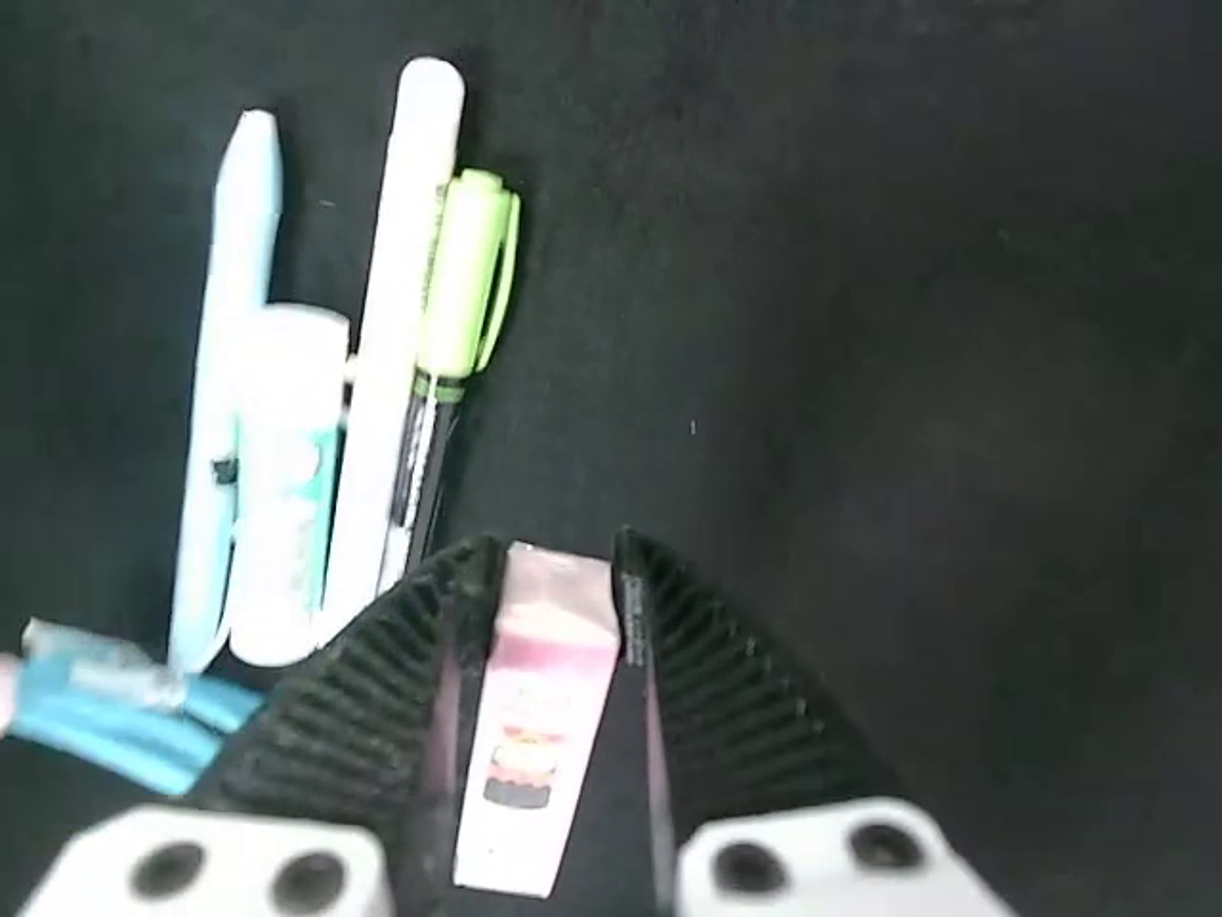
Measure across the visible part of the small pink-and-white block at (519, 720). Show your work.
True span ≈ 1.8 cm
Opposite edges: (478, 712), (594, 735)
Span in pixels = sqrt((594 - 478)^2 + (735 - 712)^2) = 118 px
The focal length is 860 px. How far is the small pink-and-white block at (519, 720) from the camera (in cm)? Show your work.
Depth = focal length * true span / span in pixels = 860 * 1.8 / 118 = 13.1 cm
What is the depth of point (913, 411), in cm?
19.4
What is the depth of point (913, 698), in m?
0.222
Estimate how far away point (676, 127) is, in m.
0.174
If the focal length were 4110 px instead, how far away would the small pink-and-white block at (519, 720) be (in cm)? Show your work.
Depth = focal length * true span / span in pixels = 4110 * 1.8 / 118 = 62.7 cm
